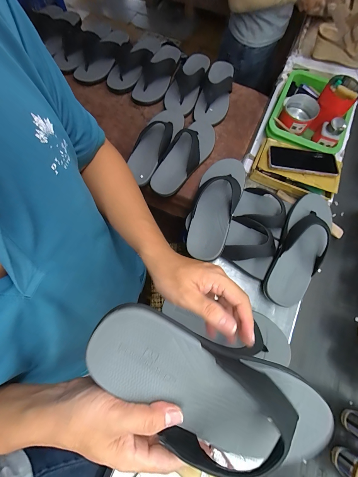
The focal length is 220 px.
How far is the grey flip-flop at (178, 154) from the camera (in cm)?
64.8
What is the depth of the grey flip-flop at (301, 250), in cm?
48.1
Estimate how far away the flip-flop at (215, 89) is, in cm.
73.1
